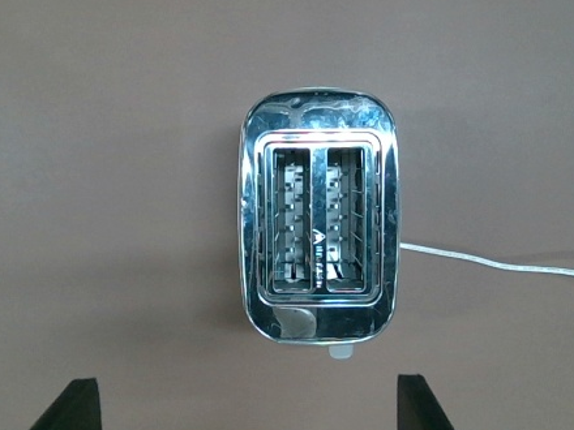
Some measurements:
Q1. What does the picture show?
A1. It shows a shiny two-slot toaster seen from above on a plain surface.

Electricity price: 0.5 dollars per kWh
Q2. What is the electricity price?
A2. The electricity price is 0.5 dollars per kWh.

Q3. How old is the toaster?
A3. Can't tell from the photo.

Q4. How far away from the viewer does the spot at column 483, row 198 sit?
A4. 66 centimeters

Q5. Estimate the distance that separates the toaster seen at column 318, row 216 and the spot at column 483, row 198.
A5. 29 centimeters

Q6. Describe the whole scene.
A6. A shiny metal toaster with two empty slots sits on a plain grey-brown surface, viewed from above. A pale cord runs from it to the right edge. Two dark gripper fingers show at the bottom of the view.

